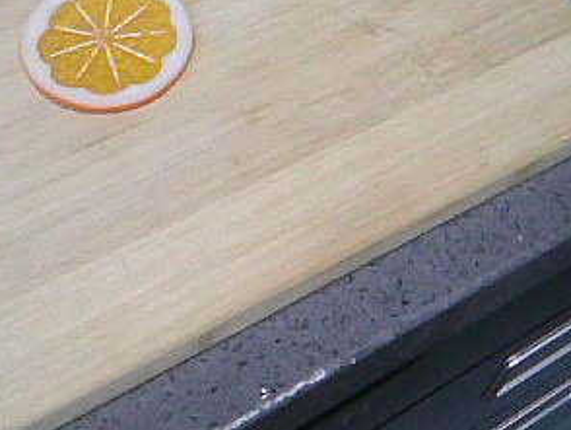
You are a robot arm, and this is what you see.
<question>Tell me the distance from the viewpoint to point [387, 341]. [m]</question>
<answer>Somewhere near 0.291 meters.</answer>
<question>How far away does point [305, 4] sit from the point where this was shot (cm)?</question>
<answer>About 33.7 centimeters.</answer>
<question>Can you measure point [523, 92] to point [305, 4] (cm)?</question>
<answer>Around 8.3 centimeters.</answer>
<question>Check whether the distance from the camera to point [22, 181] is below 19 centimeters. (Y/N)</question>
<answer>N.</answer>
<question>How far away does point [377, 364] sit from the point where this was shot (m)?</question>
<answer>Roughly 0.301 meters from the viewpoint.</answer>
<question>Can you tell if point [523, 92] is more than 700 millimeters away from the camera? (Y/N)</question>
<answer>N.</answer>
